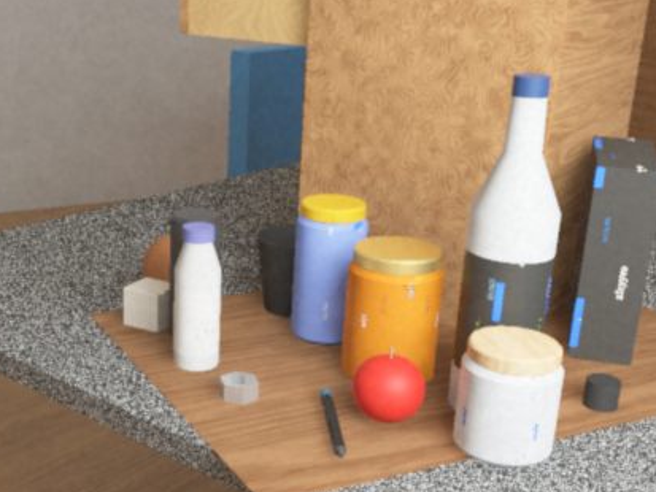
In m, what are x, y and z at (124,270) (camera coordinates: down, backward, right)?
(0.030, -1.269, -0.254)

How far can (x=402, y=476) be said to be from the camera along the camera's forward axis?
82.8 centimetres

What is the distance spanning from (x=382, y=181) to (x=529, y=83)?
0.311 meters

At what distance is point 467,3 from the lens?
106.4 cm

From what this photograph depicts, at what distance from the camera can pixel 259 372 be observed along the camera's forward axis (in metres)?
1.000

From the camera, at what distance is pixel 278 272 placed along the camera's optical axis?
1.125 meters

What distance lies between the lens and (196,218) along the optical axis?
3.352ft

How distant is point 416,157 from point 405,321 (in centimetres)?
24.0

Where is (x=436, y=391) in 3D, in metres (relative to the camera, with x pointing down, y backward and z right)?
(0.138, -0.987, 0.102)

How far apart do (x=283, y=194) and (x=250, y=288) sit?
1.517 ft

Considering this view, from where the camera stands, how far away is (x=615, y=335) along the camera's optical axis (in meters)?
1.072

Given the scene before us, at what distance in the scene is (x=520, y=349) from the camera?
2.769 ft

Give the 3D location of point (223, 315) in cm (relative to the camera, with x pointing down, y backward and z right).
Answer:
(7.7, -114.1, -11.7)

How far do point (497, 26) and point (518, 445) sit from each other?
17.12 inches

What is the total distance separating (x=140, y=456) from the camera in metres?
2.220

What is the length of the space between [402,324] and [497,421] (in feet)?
0.496

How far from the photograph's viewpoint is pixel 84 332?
106.9cm
